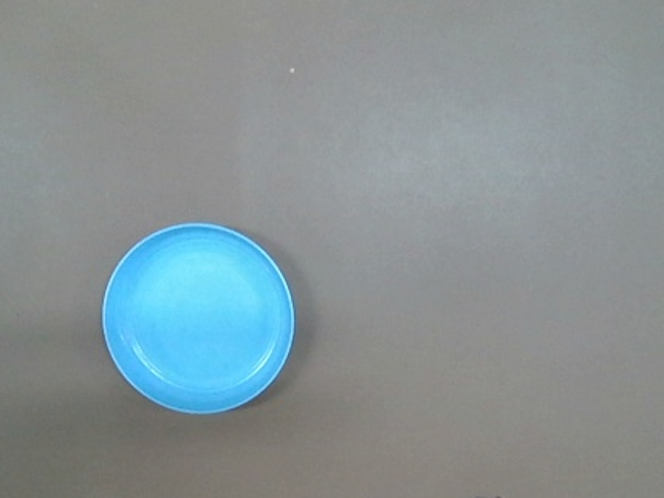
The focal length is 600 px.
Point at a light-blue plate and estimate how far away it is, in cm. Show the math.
Pixel: (198, 302)
Edges: (102, 319), (293, 319)
Size in the image = 293 - 102 = 191 px
Actual size ≈ 19.8 cm
Distance = focal length * actual size / size in the image = 600 * 19.8 / 191 = 62.2 cm
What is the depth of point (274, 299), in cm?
61.8
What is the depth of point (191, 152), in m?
0.618
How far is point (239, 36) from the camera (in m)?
0.605
